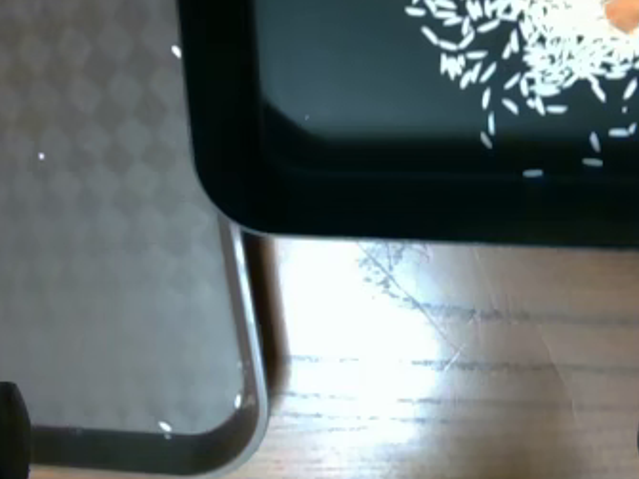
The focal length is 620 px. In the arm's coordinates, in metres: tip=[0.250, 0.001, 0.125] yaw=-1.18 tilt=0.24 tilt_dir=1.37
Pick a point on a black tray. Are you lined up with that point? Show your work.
Black tray: at (338, 153)
Going straight down, the gripper lands at: (396, 209)
Offset right in the image ~ -0.023 m
Offset up in the image ~ 0.014 m
Image right, in the arm's axes = (cos(yaw), sin(yaw)) = (cos(-1.18), sin(-1.18)) = (0.381, -0.925)
Image up, in the arm's axes = (-sin(yaw), cos(yaw)) = (0.925, 0.381)
Move = offset right * image right + offset up * image up = -0.023 * (0.381, -0.925) + 0.014 * (0.925, 0.381) = (0.004, 0.027) m
Goal = tip + move = (0.250, 0.001) + (0.004, 0.027) = (0.254, 0.028) m
Distance to move = sqrt(0.004**2 + 0.027**2) = 0.027 m
Lined up (within 0.02 m)? 0.027 >= 0.02, so no
